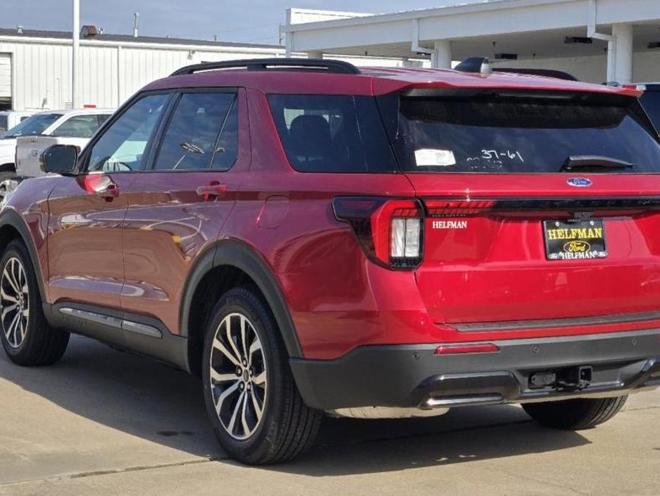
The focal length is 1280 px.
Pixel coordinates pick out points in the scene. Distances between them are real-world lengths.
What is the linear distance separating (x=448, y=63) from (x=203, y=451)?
23.9 meters

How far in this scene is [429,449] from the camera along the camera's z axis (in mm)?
6147

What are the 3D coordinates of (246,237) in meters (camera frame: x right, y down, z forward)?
(-0.37, -0.04, 5.69)

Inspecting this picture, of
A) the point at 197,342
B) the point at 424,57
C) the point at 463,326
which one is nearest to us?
the point at 463,326

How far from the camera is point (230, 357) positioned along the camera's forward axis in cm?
589

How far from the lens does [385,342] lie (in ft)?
16.8

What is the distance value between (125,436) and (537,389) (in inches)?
83.8

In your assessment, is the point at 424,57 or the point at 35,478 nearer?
the point at 35,478

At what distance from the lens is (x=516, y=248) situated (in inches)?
209

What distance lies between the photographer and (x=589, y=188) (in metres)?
5.49

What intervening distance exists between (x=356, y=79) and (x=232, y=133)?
0.79 metres

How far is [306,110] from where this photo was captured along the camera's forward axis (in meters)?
5.79

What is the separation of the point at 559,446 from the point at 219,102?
2.39 m

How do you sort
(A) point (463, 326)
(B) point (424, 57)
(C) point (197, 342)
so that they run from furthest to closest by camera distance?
(B) point (424, 57) → (C) point (197, 342) → (A) point (463, 326)

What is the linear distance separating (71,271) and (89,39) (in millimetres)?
45980

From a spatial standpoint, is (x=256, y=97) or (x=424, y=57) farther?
(x=424, y=57)

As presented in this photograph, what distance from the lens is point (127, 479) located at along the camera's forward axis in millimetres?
5485

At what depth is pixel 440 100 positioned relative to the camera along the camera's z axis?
18.1 ft

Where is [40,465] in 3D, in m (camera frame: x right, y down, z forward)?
(-1.29, 0.96, 5.70)

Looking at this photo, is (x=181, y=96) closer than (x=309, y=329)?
No

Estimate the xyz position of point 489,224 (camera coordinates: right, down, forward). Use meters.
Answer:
(0.66, -0.10, 5.27)

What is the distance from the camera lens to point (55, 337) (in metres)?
8.01

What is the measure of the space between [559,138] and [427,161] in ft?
2.40
